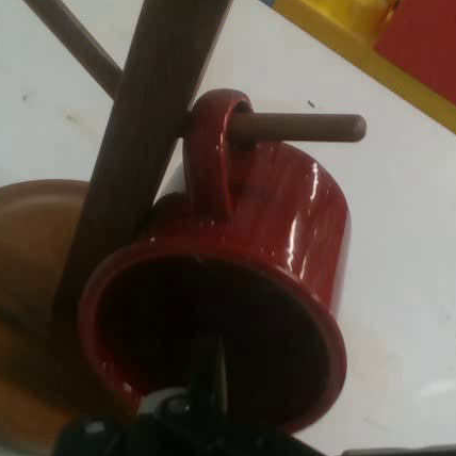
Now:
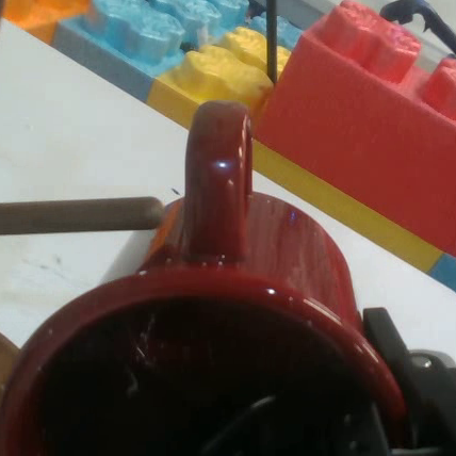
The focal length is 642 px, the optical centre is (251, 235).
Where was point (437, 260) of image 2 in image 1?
out of view
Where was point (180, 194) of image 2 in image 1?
[316, 108]
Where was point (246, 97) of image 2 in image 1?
[371, 8]
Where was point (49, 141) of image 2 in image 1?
hidden
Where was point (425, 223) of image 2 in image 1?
out of view
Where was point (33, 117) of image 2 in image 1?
hidden
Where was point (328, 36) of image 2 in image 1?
out of view
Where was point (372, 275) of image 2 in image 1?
out of view
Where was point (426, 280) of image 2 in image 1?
out of view
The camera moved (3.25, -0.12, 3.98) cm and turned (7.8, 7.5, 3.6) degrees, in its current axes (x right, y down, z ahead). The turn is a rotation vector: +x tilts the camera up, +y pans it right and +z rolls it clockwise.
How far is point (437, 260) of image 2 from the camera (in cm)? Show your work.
Match in image 1: out of view, so can't triangulate
Depth ≈ 83.9 cm
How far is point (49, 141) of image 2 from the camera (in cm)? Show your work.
Match in image 1: hidden, so can't triangulate
Depth ≈ 48.1 cm
